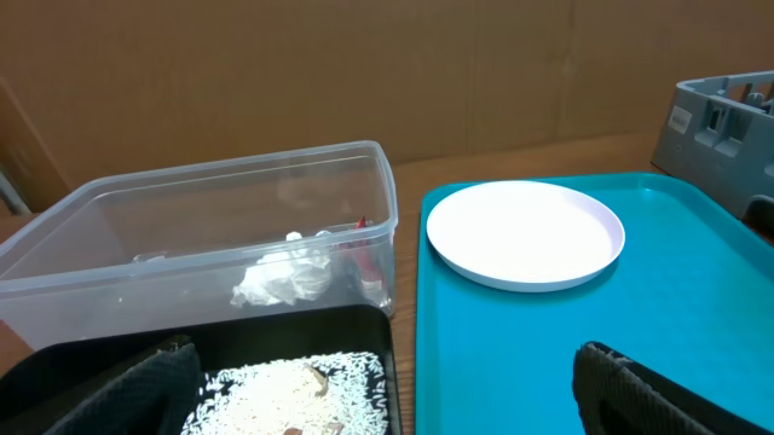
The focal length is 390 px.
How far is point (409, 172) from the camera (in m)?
0.583
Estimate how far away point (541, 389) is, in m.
0.261
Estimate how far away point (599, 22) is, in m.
0.536
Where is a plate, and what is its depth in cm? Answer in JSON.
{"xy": [523, 235], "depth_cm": 40.6}
